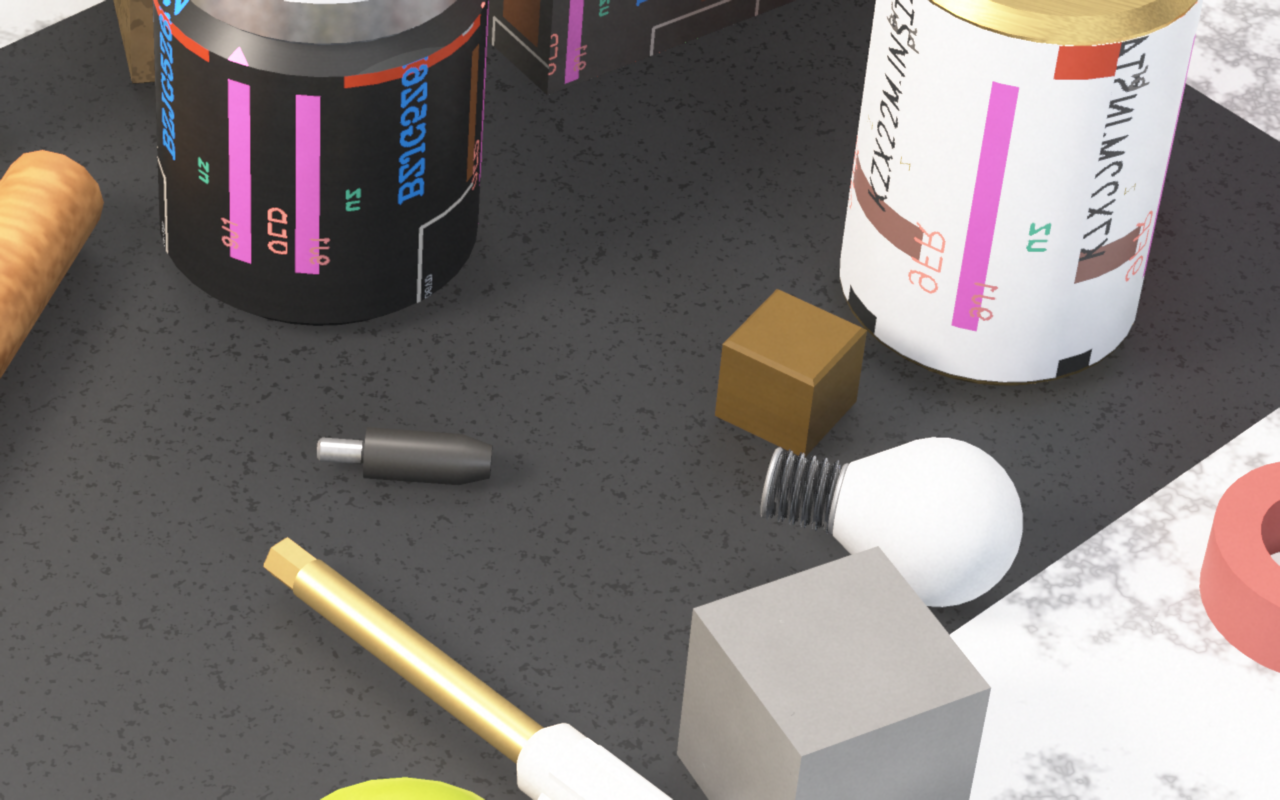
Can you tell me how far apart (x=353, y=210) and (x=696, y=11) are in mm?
156

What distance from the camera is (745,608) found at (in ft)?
2.387

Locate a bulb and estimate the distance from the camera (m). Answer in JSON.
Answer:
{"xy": [909, 512], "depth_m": 0.771}

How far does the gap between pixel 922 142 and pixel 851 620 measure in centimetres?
13.5

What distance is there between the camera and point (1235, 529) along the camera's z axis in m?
0.793

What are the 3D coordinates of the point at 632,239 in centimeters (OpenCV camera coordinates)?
(-0.2, -4.0, 88.3)

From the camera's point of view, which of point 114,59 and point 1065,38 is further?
point 114,59

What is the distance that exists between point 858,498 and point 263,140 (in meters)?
0.160

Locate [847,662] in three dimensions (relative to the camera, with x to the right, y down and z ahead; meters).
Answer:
(0.042, 0.053, 0.718)

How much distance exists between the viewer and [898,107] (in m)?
0.812

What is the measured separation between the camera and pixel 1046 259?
2.692 ft

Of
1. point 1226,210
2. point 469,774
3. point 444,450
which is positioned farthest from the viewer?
point 1226,210

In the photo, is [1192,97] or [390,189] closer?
[390,189]

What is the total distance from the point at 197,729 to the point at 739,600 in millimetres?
121

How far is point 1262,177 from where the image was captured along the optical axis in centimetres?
92.0

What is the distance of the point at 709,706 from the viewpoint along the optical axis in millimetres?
733

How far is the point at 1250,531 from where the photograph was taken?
0.793m

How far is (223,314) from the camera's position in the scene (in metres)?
0.852
